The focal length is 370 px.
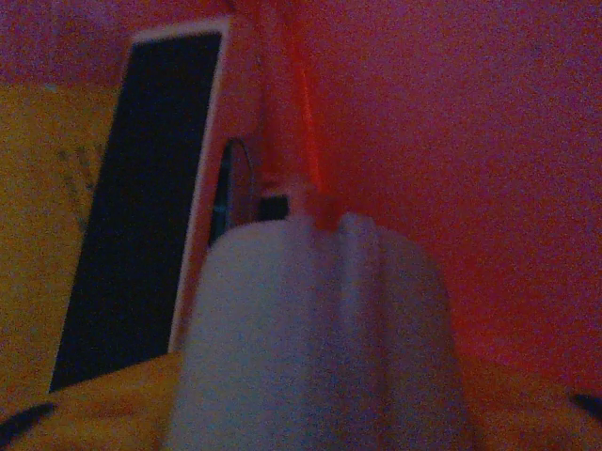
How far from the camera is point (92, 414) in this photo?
0.200 feet

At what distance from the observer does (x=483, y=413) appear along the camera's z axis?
0.06 m

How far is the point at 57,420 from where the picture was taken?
0.193ft

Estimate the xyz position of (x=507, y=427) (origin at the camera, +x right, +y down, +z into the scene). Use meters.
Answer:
(0.031, 0.031, 0.055)

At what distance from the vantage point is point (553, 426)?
5.8 cm

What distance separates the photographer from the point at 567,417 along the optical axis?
58 millimetres

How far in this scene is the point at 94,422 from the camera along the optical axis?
5.8 centimetres

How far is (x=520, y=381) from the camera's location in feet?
0.23

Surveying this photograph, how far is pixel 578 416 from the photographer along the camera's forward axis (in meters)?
0.06

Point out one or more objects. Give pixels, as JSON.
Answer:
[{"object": "dark white-edged book", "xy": [141, 216]}]
